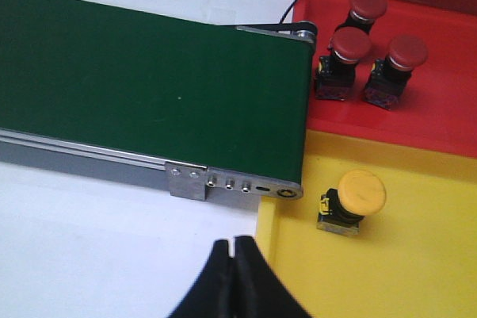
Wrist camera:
Report the distance the red tray at (447, 100) lies ahead of the fingertips along the gripper's heading.
[A] 21.1cm
[B] 34.3cm
Answer: [B] 34.3cm
Would the hand remain short of the yellow tray at (407, 299) following a 40cm forward move along its axis?
[A] No
[B] Yes
Answer: [A] No
Need to align with the yellow tray at (407, 299): what's my horizontal and vertical correction?
[A] left by 14.9cm and down by 16.0cm
[B] right by 14.9cm and down by 16.0cm
[C] left by 14.9cm and up by 16.0cm
[D] right by 14.9cm and up by 16.0cm
Answer: [B] right by 14.9cm and down by 16.0cm
